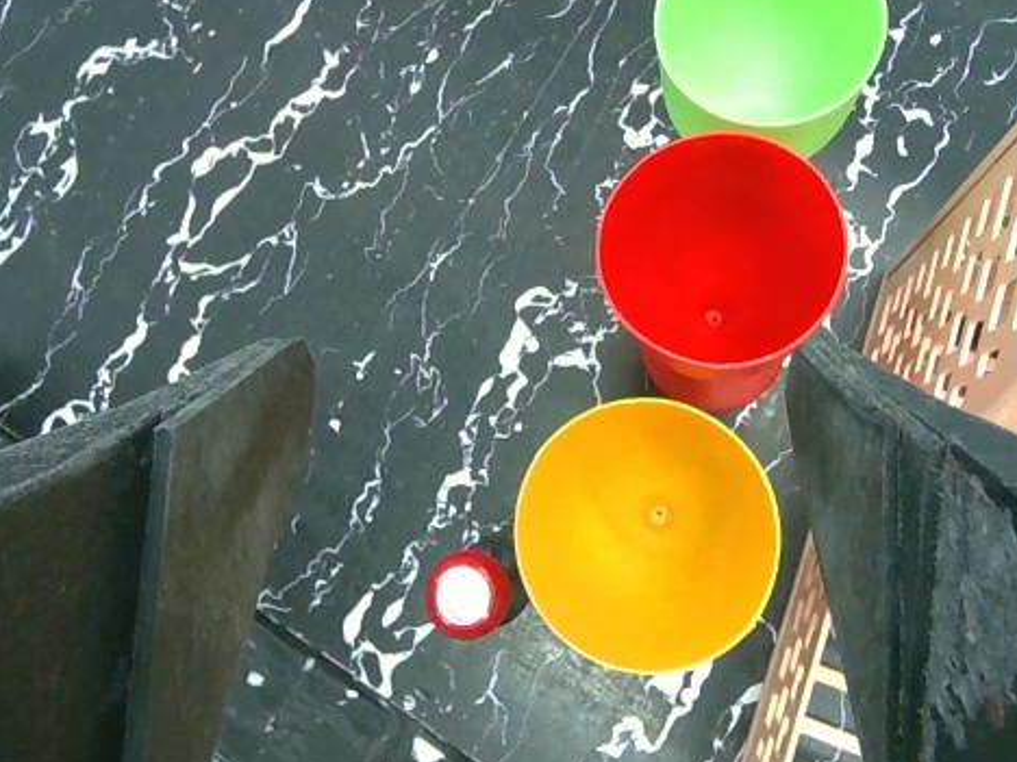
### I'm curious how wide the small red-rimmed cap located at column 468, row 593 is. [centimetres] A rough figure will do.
4 cm or so.

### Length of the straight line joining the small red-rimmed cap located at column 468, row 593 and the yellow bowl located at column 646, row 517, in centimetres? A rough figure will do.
roughly 8 cm

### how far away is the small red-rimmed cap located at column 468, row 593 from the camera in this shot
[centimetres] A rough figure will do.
35 cm, roughly.

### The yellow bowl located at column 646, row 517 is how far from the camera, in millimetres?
Its depth is about 371 mm.

